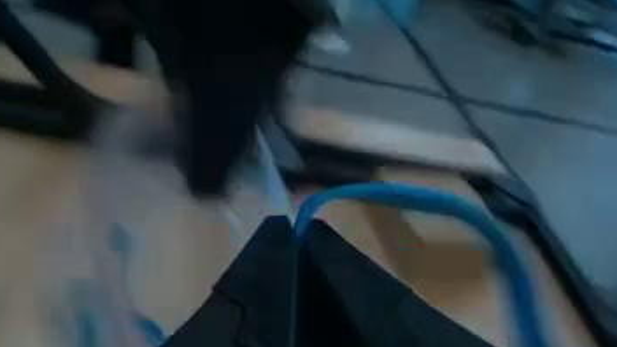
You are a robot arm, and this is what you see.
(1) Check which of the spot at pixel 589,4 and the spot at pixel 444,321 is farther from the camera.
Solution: the spot at pixel 589,4
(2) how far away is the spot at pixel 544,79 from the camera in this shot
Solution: 388.0 cm
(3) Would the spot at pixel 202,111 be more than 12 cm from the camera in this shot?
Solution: yes
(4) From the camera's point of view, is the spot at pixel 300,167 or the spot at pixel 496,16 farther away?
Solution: the spot at pixel 496,16
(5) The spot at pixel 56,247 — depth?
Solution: 45.8 cm
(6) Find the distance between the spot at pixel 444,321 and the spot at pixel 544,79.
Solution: 413.9 cm
